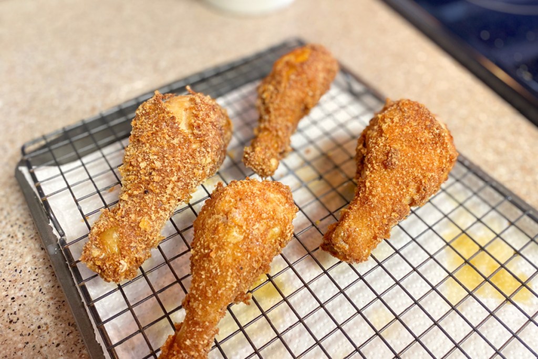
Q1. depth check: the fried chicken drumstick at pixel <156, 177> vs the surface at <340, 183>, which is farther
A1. the surface at <340, 183>

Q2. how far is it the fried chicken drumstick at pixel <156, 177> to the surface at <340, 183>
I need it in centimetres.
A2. 12.5 cm

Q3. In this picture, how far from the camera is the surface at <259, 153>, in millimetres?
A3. 328 mm

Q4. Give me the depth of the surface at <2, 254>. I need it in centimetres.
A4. 31.3 cm

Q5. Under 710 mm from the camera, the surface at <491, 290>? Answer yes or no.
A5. yes

